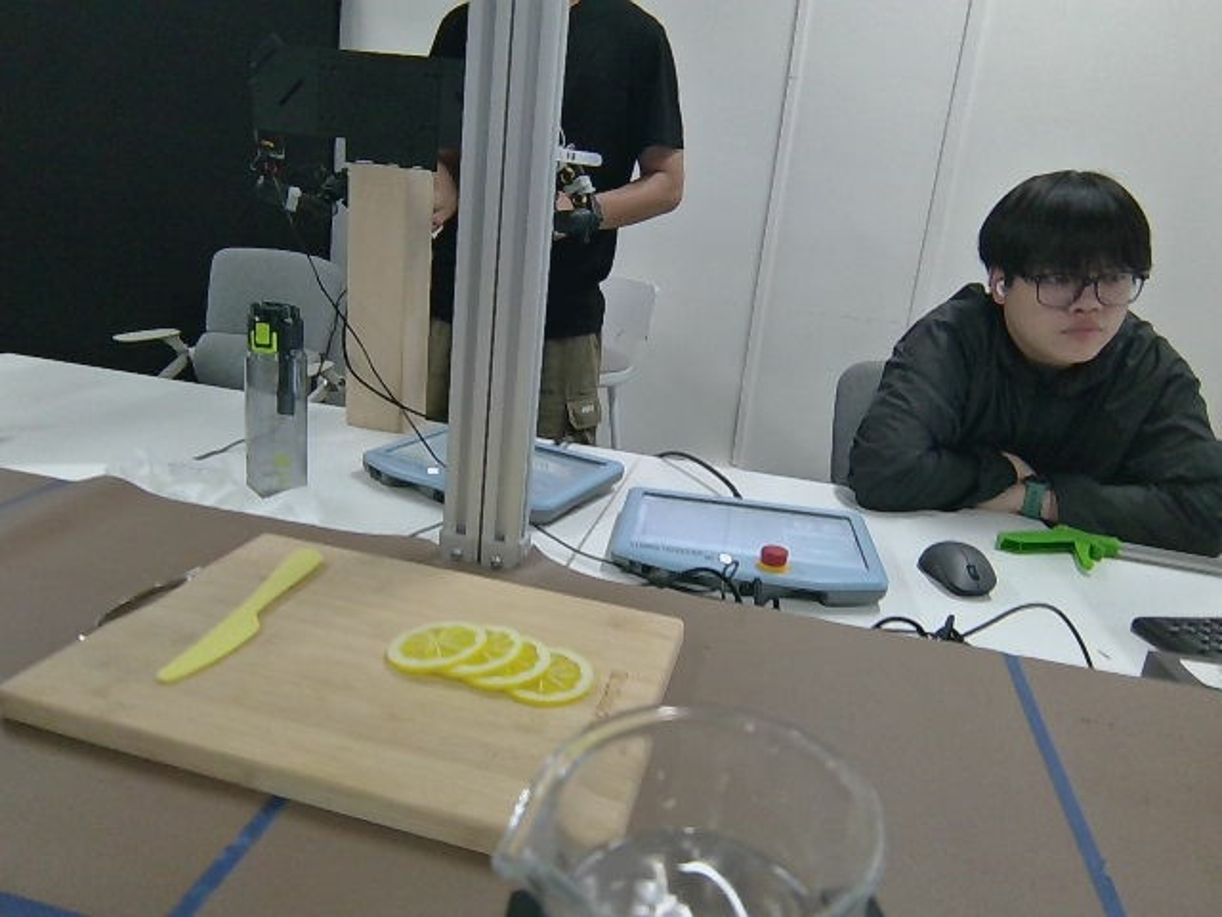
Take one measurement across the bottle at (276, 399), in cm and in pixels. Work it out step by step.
Physical size ≈ 6.7 cm
Edges: (245, 399), (306, 399)
Size in pixels = 306 - 245 = 61 px
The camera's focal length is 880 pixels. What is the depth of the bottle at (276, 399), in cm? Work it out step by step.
Depth = focal length * physical size / size in pixels = 880 * 6.7 / 61 = 96.7 cm
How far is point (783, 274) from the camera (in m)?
2.478
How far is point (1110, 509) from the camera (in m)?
1.194
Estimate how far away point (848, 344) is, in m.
2.495
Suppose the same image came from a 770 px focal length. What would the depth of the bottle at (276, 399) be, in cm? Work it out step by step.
Depth = focal length * physical size / size in pixels = 770 * 6.7 / 61 = 84.6 cm
